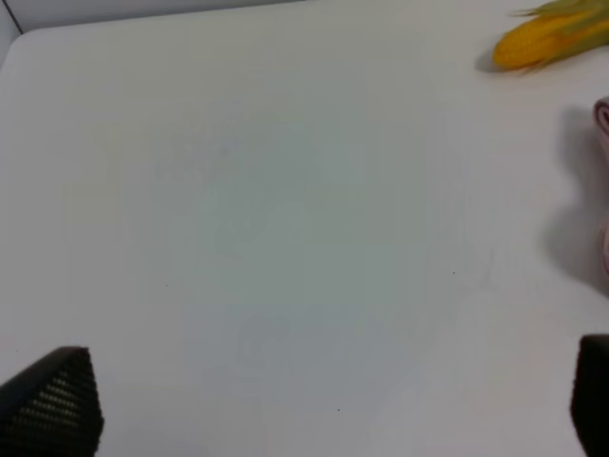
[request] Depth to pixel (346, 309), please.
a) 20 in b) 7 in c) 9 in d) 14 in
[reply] d
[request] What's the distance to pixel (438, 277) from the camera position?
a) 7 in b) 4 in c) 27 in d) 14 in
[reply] d
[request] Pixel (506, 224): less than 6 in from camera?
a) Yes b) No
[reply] b
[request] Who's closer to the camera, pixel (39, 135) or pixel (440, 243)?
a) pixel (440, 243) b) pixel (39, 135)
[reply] a
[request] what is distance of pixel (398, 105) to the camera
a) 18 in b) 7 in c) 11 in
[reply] a
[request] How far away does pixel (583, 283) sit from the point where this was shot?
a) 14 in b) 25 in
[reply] a
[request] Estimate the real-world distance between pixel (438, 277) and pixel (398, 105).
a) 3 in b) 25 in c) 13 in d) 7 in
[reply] d
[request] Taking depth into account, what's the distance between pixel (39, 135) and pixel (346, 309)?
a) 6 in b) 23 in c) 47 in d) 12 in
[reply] d
